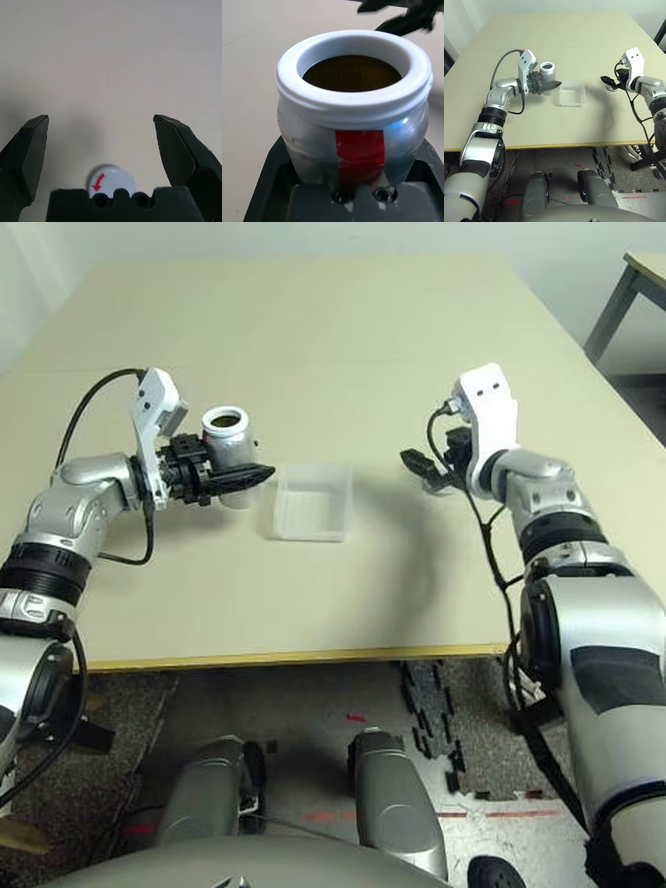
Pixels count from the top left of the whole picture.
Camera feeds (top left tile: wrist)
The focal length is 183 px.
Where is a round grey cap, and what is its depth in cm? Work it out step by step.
Position in the image: (110, 181)
Edges: (87, 181), (135, 181)
Apparent size = 135 - 87 = 48 px
Physical size ~ 5.0 cm
Distance = focal length * physical size / apparent size = 183 * 5.0 / 48 = 19.1 cm
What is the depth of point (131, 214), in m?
0.055
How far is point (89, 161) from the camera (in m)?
0.192
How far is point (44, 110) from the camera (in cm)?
21.6
